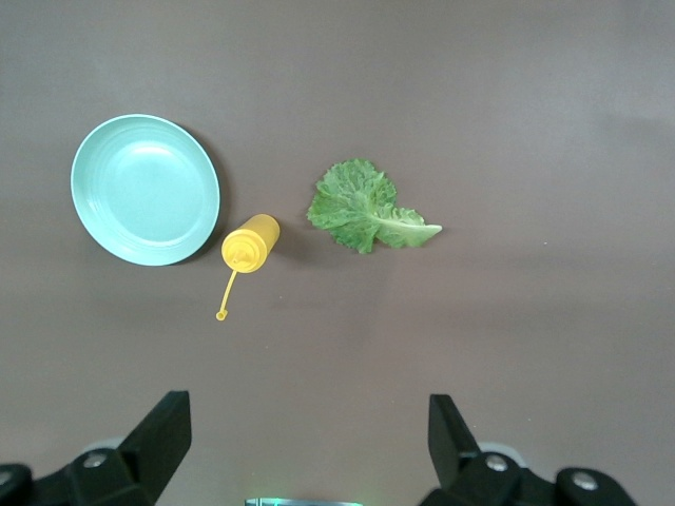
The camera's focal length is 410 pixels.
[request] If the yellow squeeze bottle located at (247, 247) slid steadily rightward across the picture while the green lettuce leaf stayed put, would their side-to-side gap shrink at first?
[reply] yes
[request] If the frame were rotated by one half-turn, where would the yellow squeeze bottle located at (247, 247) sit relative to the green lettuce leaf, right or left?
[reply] right
